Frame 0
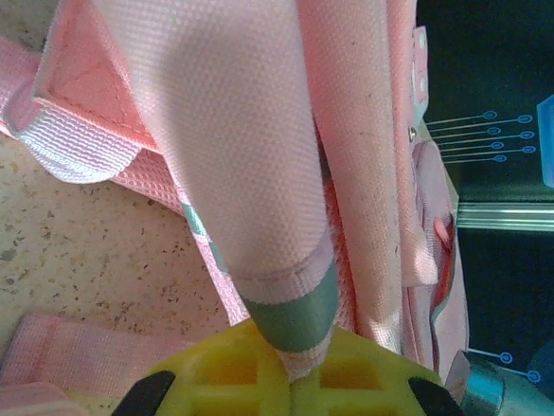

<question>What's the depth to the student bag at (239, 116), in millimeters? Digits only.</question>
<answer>49</answer>
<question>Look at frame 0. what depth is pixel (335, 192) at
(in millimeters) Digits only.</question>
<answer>80</answer>
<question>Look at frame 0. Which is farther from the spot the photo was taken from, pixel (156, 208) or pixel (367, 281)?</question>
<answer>pixel (156, 208)</answer>
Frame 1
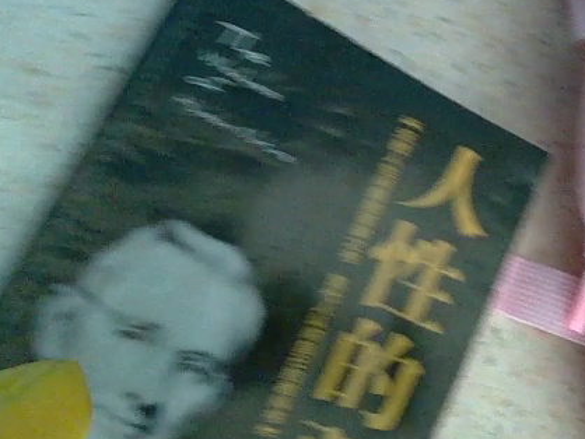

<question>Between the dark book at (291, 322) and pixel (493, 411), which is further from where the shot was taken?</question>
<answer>pixel (493, 411)</answer>
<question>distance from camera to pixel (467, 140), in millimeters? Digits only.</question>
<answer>194</answer>
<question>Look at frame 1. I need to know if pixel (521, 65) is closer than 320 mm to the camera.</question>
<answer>Yes.</answer>
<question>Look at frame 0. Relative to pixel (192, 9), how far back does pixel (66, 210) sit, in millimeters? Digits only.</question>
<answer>110</answer>
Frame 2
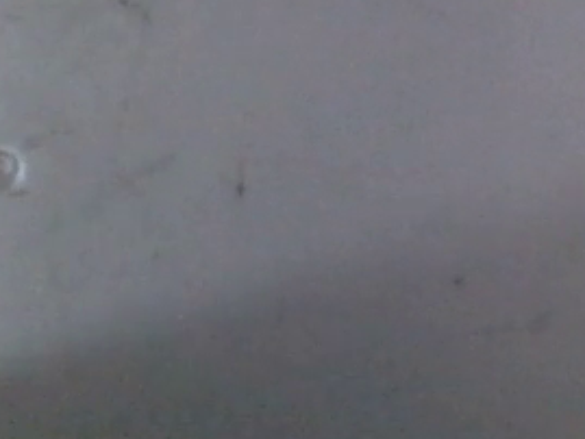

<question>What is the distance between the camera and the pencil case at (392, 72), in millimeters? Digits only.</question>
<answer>68</answer>
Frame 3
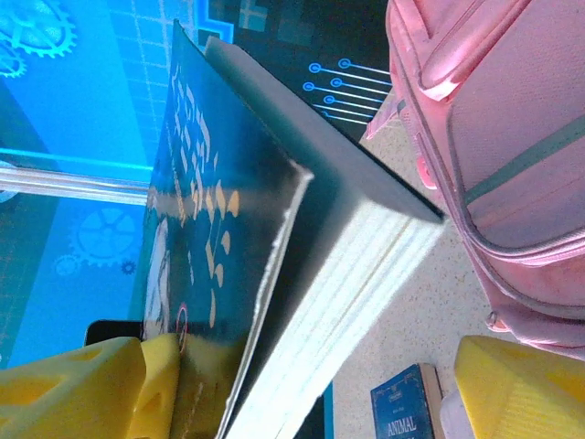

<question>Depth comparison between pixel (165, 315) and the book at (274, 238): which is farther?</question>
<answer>pixel (165, 315)</answer>
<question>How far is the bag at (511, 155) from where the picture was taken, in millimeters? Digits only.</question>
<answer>191</answer>
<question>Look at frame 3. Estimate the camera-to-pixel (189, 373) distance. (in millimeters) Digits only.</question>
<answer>96</answer>
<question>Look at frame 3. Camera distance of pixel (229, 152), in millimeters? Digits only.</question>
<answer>84</answer>
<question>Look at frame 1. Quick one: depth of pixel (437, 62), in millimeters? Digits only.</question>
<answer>214</answer>
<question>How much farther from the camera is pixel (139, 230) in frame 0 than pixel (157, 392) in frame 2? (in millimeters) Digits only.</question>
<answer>104</answer>
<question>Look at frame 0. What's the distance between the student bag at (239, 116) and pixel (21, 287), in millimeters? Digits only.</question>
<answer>138</answer>
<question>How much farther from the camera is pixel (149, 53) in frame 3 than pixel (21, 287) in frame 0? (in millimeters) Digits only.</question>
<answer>365</answer>
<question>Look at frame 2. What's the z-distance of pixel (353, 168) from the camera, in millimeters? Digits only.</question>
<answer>70</answer>
